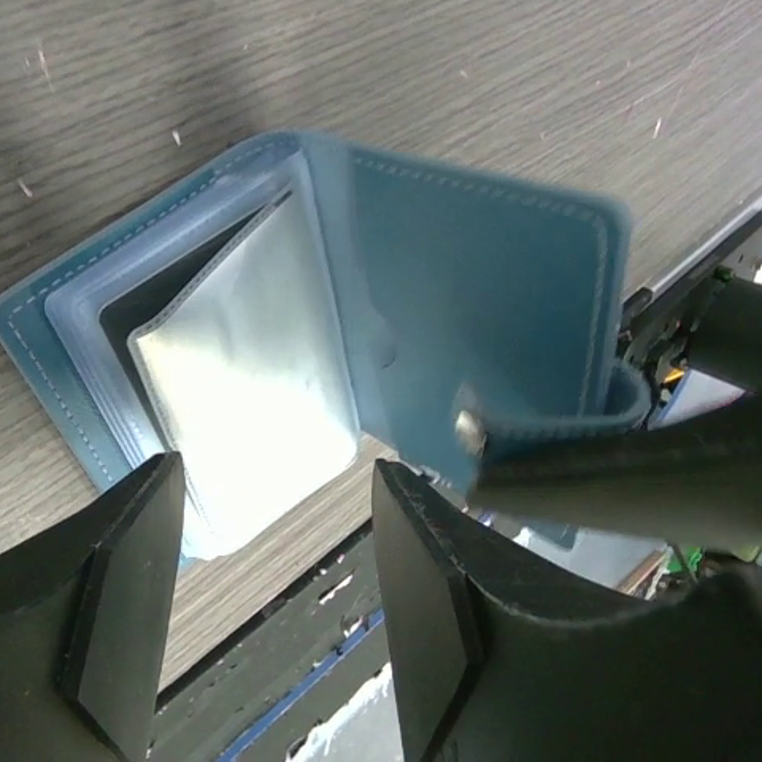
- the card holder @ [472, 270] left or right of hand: right
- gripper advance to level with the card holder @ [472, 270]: 1.1in
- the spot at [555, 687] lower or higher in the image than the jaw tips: lower
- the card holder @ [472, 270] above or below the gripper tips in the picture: above
